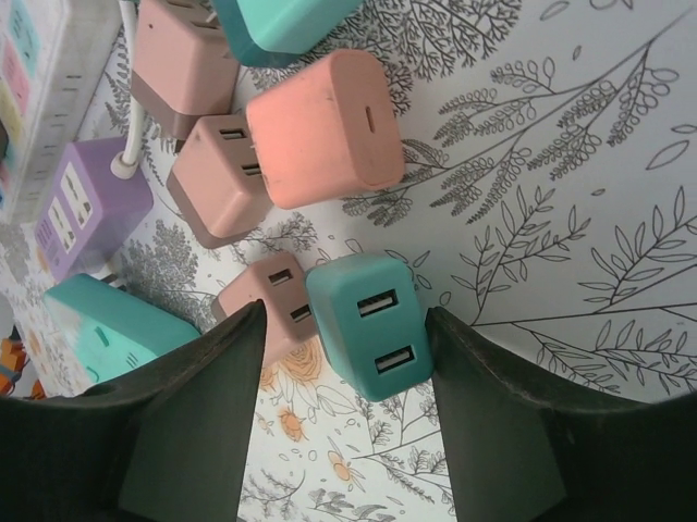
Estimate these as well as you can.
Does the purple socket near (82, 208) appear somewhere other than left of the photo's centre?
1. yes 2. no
2.
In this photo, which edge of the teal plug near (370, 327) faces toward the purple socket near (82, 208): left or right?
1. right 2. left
2.
